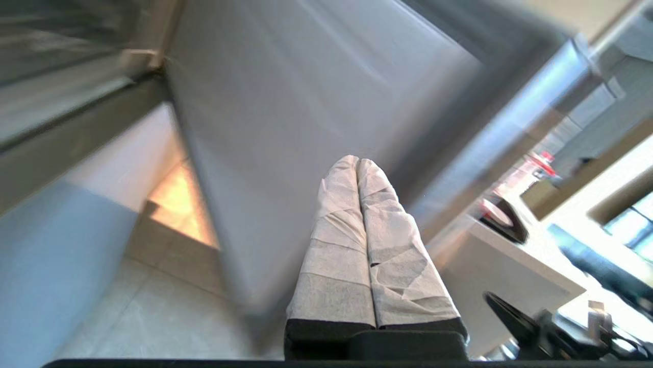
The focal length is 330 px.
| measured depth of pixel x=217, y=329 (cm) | 121 |
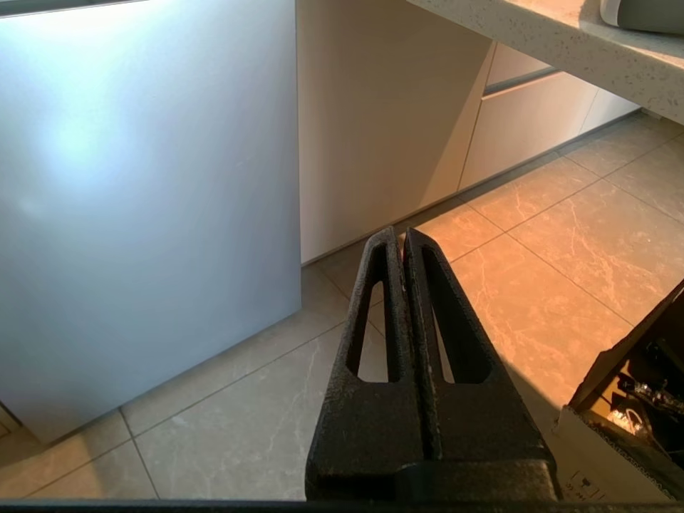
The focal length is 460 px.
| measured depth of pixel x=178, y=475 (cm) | 93 |
